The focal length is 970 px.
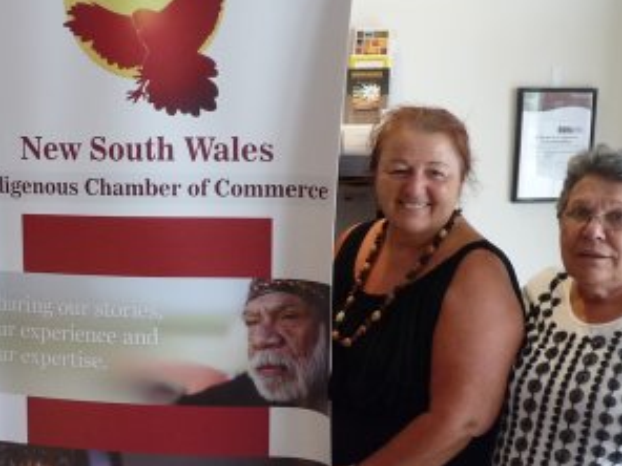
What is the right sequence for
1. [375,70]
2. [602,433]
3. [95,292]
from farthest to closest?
1. [375,70]
2. [95,292]
3. [602,433]

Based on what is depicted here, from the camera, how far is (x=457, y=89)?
8.57 feet

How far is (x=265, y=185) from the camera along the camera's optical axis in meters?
1.74

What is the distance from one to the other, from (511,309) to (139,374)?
68cm

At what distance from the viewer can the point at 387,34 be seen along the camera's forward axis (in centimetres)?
249

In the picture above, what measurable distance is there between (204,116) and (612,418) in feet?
2.75

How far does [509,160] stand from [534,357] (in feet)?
3.68

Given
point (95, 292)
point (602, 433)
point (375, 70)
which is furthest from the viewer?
point (375, 70)

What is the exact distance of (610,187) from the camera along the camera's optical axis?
5.15 ft

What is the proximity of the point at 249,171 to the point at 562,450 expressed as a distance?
70cm

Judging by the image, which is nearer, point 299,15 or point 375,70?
point 299,15

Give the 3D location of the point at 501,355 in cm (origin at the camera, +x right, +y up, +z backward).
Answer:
(31, -20, -163)

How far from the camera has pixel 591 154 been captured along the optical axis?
1.63 meters

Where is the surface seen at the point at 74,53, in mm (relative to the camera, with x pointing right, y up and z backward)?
(-426, 323, -1747)

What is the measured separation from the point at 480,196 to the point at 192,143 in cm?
113

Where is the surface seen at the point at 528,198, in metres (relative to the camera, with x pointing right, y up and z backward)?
(0.57, 0.09, -2.67)

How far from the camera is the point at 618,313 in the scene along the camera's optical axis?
1572 mm

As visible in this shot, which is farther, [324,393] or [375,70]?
[375,70]

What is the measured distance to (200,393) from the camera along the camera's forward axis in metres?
1.78

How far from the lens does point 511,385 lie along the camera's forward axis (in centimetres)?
164

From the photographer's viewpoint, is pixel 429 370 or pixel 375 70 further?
pixel 375 70

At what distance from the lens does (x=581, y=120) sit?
8.77 ft

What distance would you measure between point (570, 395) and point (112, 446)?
83 cm
